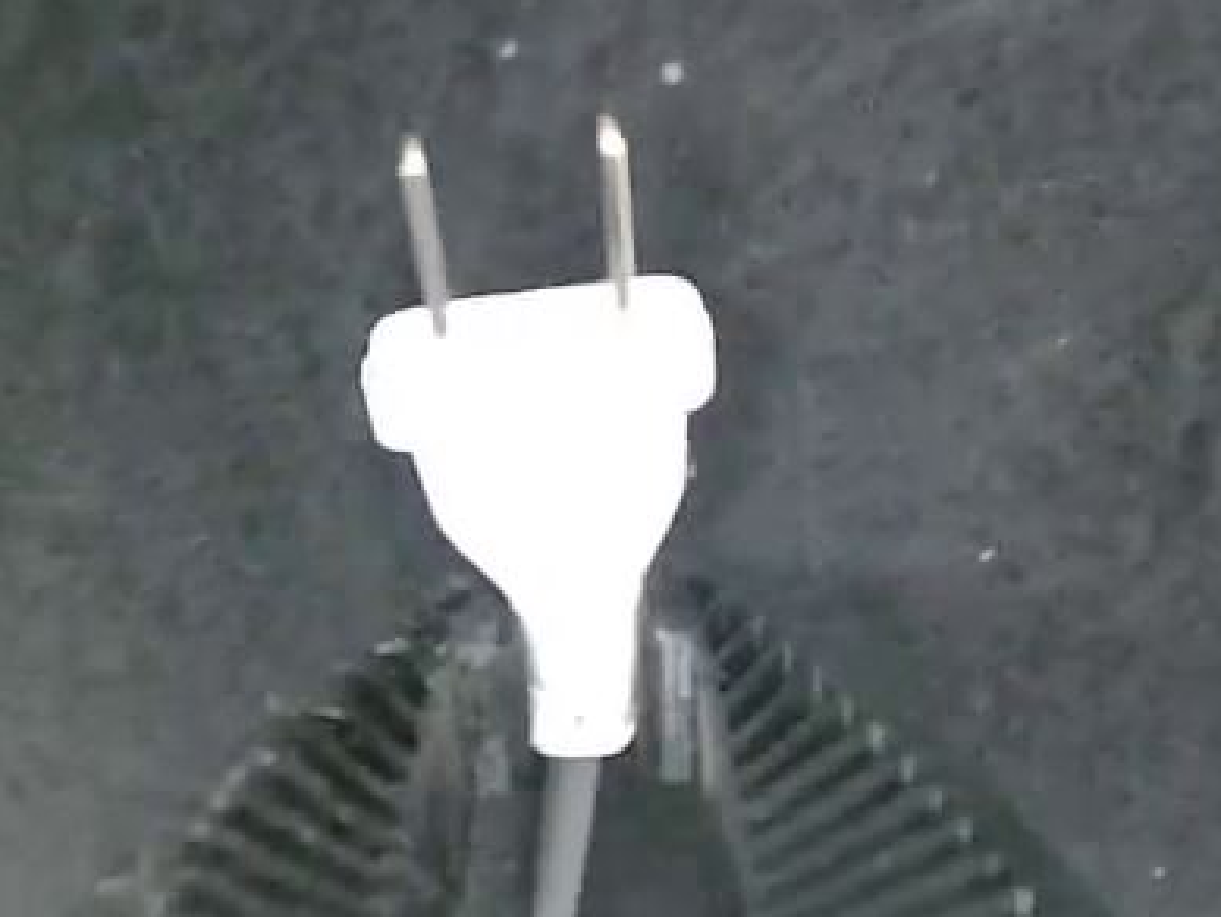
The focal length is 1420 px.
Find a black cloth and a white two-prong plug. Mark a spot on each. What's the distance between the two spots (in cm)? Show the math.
Black cloth: at (1203, 158), depth ≈ 10.8 cm
White two-prong plug: at (541, 425), depth ≈ 10.2 cm
Offset across the image ≈ 5.4 cm
Depth offset = 10.8 − 10.2 = 0.6 cm
Total distance = √(offset across the image² + depth offset²) = √(5.4² + 0.6²) = 5.4 cm
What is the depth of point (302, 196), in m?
0.105
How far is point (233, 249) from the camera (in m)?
0.106
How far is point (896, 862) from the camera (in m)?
0.089
